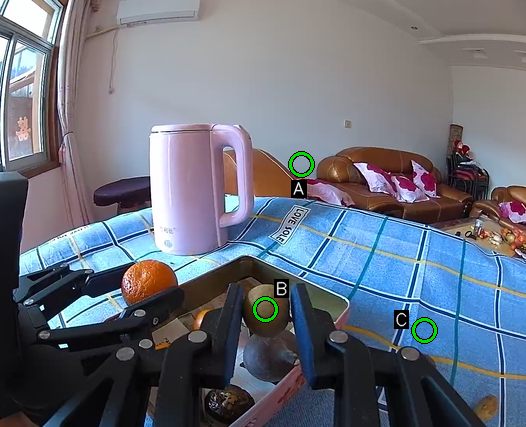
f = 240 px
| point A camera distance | 255 cm |
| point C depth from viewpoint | 21 cm |
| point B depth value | 11 cm |
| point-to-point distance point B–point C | 23 cm |
